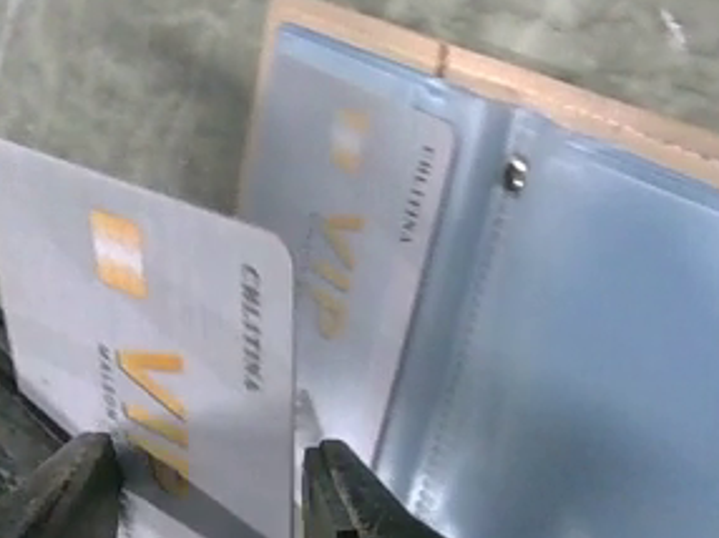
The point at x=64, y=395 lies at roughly 15 centimeters from the camera.
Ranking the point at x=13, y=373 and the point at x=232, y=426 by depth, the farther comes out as the point at x=13, y=373.
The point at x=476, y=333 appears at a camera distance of 17 centimeters.
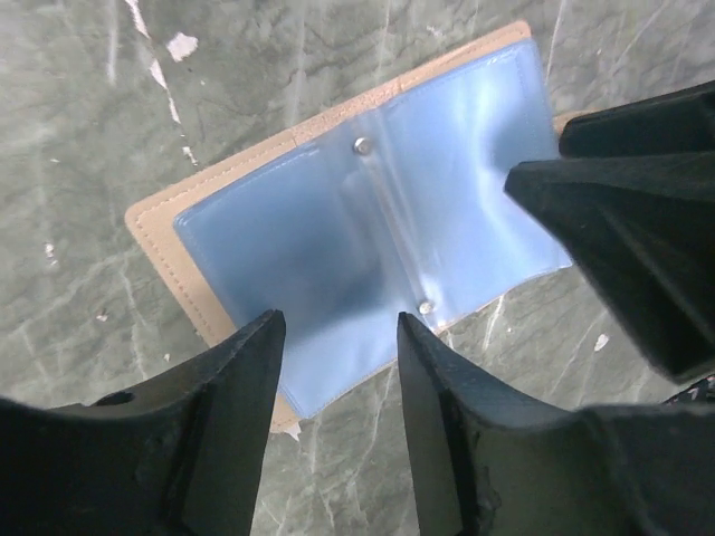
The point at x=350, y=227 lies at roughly 16 centimeters from the camera.
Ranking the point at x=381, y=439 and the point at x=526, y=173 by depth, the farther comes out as the point at x=381, y=439.
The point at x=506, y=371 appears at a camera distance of 22 centimeters.
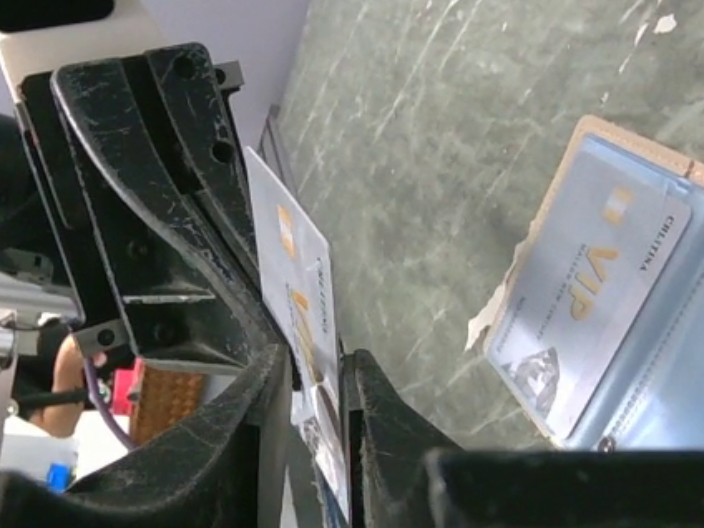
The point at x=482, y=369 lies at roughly 28 centimeters from the camera.
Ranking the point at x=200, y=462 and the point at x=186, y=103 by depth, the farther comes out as the point at x=186, y=103.
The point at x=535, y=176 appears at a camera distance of 27 centimeters.
